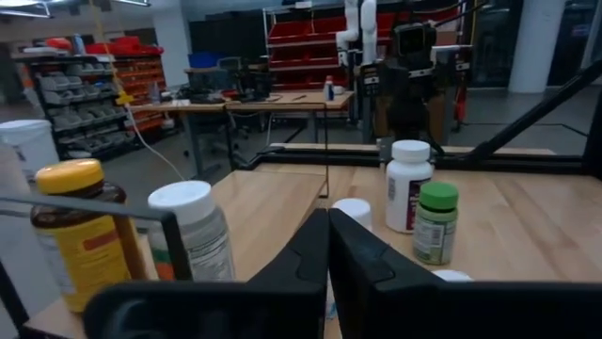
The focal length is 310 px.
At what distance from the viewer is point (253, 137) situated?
12.695ft

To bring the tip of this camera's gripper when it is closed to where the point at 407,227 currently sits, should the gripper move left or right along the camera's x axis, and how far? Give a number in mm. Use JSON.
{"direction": "right", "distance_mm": 146}

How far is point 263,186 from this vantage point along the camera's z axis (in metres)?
0.545

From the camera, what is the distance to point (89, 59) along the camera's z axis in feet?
11.508

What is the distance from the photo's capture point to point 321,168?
29.32 inches

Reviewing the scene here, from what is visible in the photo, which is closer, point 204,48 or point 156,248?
point 156,248

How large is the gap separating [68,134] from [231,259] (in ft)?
13.716

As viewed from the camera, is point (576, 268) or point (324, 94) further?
point (324, 94)

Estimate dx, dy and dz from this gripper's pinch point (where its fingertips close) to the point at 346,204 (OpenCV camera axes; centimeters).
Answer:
(4.0, 1.8, 24.1)

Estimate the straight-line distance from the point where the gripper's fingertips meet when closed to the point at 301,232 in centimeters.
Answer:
2.7

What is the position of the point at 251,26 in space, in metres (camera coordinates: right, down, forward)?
(-0.700, -1.981, 4.128)

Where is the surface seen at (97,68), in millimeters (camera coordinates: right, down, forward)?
(-2445, -1237, 3581)

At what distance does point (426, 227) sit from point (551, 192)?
1.183 ft

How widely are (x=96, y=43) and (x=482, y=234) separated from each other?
14.845 feet

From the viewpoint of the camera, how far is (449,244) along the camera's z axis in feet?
1.241

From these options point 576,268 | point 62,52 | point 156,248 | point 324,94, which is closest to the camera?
point 156,248

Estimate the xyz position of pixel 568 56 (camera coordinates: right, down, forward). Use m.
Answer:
(3.642, -1.581, 4.130)

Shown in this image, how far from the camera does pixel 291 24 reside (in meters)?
3.919

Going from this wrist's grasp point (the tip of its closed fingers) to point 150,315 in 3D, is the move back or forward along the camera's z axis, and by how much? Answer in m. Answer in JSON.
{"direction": "back", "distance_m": 0.076}

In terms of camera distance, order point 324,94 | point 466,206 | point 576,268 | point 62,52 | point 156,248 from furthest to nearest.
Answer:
point 62,52 > point 324,94 > point 466,206 > point 576,268 > point 156,248

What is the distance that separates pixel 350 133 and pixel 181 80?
9.150ft

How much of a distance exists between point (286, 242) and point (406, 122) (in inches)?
16.39

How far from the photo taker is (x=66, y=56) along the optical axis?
3.362 metres

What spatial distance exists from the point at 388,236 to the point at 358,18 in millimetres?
2129

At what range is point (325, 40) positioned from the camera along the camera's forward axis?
12.301 feet

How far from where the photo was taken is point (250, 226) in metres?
0.419

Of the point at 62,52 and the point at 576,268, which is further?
the point at 62,52
